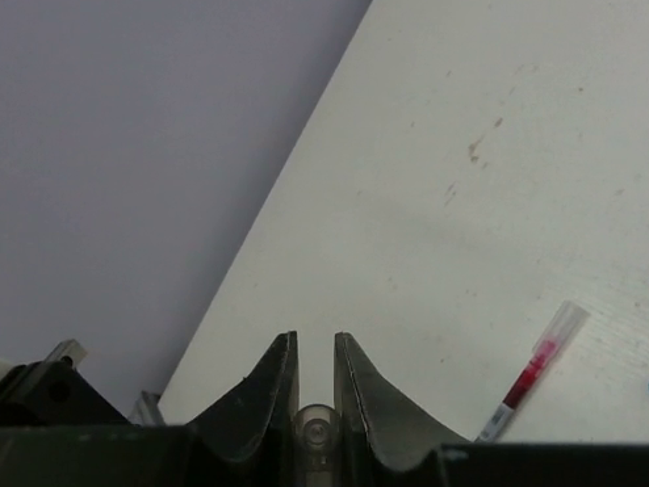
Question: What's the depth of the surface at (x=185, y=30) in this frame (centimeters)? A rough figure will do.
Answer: roughly 63 centimeters

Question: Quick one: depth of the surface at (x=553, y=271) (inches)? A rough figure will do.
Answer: roughly 15 inches

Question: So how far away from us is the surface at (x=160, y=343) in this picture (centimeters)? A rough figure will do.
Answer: roughly 74 centimeters

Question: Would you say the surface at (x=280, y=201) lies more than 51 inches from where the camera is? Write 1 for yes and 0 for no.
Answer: 0

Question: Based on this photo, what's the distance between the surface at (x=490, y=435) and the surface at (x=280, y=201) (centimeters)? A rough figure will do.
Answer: roughly 42 centimeters

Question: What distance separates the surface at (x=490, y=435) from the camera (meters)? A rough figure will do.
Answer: roughly 0.35 meters

